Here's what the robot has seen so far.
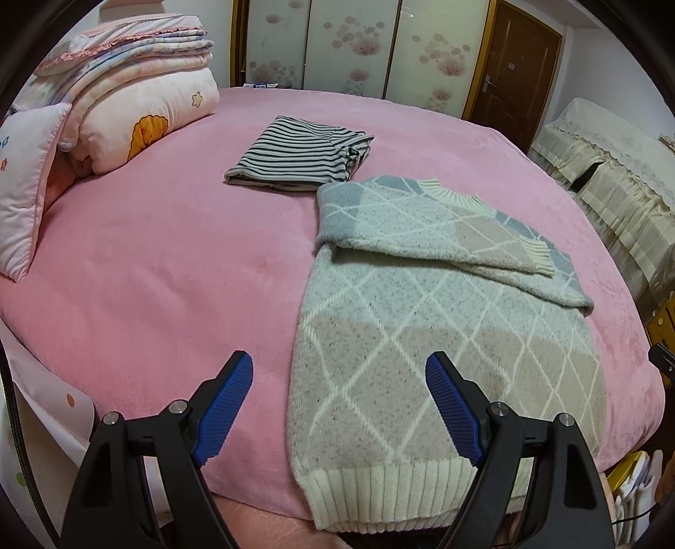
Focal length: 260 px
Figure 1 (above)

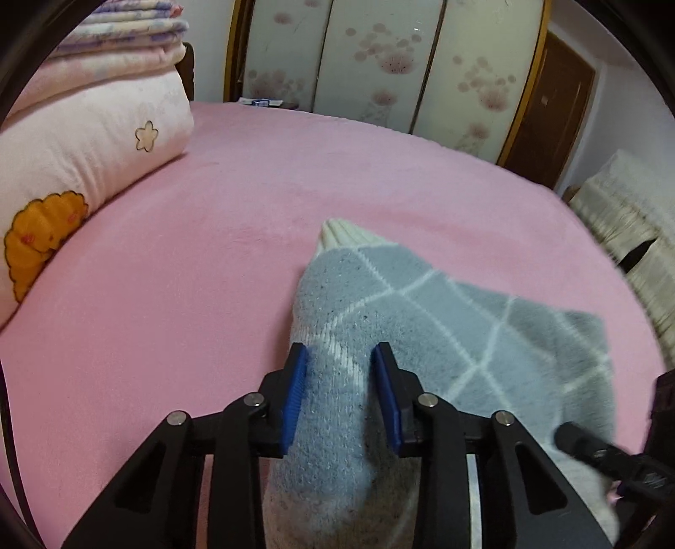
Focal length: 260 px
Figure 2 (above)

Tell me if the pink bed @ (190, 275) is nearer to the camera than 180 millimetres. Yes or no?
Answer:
No.
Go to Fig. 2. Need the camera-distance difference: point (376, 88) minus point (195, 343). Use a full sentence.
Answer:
Seen from the camera, point (376, 88) lies further off than point (195, 343) by about 1152 millimetres.
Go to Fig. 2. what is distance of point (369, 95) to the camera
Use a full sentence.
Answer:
The estimated depth of point (369, 95) from the camera is 1423 millimetres.
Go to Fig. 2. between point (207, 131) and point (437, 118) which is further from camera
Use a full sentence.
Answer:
Of the pair point (207, 131) and point (437, 118), the one farther out is point (437, 118).
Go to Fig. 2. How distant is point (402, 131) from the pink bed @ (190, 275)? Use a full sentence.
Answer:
Going straight from the pink bed @ (190, 275) to point (402, 131) covers 1801 millimetres.
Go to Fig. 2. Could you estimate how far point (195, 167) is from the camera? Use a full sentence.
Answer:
Point (195, 167) sits 494 millimetres from the camera.
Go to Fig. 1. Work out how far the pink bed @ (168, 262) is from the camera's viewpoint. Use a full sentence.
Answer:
The distance between the camera and the pink bed @ (168, 262) comes out to 276 millimetres.
